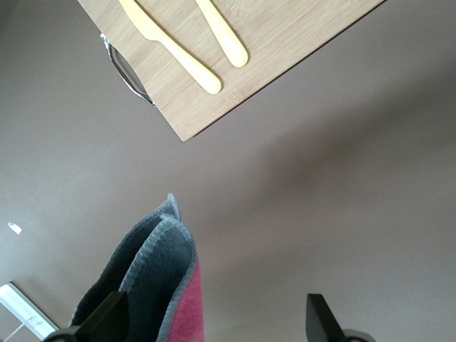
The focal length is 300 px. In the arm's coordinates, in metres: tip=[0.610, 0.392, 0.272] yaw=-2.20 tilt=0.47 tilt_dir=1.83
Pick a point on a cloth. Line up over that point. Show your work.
Cloth: at (153, 265)
Spot straight below the gripper: (293, 143)
Error right in the image ~ -0.044 m
Error up in the image ~ 0.005 m (measured in the arm's xy plane; from this camera angle, the point appears below the landing spot)
Image right, in the arm's axes = (cos(yaw), sin(yaw)) = (cos(-2.20), sin(-2.20)) = (-0.589, -0.808)
Image up, in the arm's axes = (-sin(yaw), cos(yaw)) = (0.808, -0.589)
Move = error right * image right + error up * image up = -0.044 * (-0.589, -0.808) + 0.005 * (0.808, -0.589) = (0.030, 0.033) m
Target = tip + move = (0.610, 0.392) + (0.030, 0.033) = (0.640, 0.425) m
Distance to move = sqrt(0.030**2 + 0.033**2) = 0.045 m
Lined up already (within 0.02 m)? 0.045 >= 0.02, so no
